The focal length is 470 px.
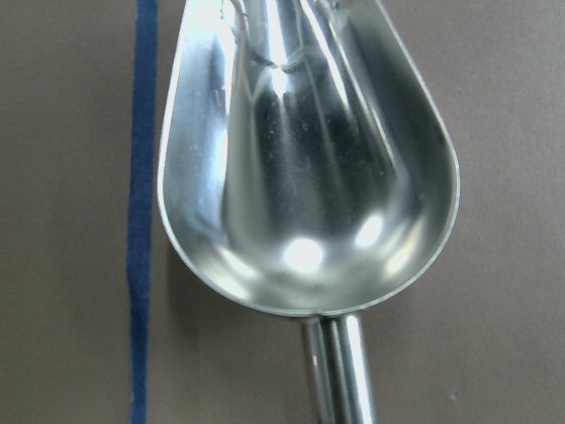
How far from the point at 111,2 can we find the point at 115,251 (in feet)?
0.368

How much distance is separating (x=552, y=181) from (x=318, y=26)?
120 millimetres

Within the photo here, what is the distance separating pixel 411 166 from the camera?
18.4 centimetres

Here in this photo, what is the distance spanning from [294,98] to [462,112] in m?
0.074

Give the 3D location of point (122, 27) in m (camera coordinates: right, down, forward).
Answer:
(-0.071, -0.082, 0.208)

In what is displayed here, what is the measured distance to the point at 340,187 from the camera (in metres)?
0.186

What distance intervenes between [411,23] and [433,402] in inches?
6.35

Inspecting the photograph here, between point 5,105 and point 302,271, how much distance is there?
146 millimetres

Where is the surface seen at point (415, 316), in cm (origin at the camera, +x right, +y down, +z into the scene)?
(5.4, 4.2, 18.7)

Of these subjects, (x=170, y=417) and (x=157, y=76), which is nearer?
(x=170, y=417)

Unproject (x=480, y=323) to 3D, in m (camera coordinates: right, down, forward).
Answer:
(0.080, 0.045, 0.187)

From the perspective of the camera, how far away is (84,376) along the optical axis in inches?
7.19

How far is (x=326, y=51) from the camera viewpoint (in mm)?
200

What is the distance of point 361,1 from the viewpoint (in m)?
0.206

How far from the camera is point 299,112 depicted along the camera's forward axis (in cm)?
19.6

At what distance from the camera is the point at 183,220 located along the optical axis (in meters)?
0.170

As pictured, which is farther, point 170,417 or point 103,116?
point 103,116

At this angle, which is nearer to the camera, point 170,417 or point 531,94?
point 170,417

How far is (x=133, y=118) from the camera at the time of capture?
20.1 cm

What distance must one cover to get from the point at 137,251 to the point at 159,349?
0.130 feet

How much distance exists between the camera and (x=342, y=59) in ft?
0.652
